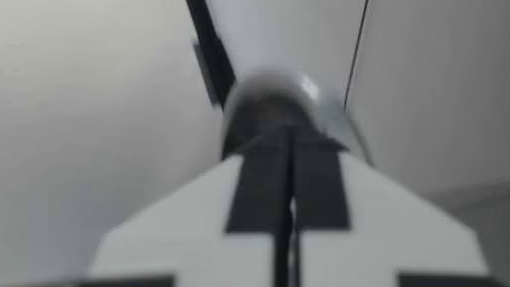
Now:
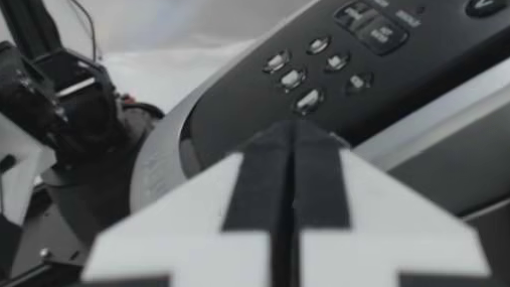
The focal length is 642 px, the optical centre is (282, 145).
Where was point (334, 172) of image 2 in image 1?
on the gripper
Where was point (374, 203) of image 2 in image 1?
moved
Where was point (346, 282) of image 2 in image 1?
moved
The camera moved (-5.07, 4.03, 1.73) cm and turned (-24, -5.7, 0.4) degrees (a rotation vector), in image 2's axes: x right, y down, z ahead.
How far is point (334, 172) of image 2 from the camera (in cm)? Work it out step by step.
In image 1: it moves with the camera, so can't triangulate
Depth: about 8.9 cm
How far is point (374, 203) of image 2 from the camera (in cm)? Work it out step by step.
In image 1: it moved, so can't triangulate
Depth: about 8.0 cm
